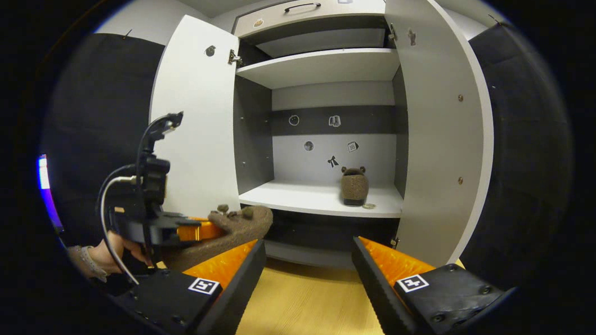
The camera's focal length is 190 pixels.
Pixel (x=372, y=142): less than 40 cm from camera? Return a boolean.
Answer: False
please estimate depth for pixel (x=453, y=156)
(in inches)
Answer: 6.0 in.
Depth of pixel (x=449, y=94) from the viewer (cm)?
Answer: 13.8 cm.
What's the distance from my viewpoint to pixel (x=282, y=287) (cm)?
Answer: 45.3 cm.
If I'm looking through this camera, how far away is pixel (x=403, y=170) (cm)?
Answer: 47.3 cm.
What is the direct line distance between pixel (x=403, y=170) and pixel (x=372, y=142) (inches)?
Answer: 7.6 in.
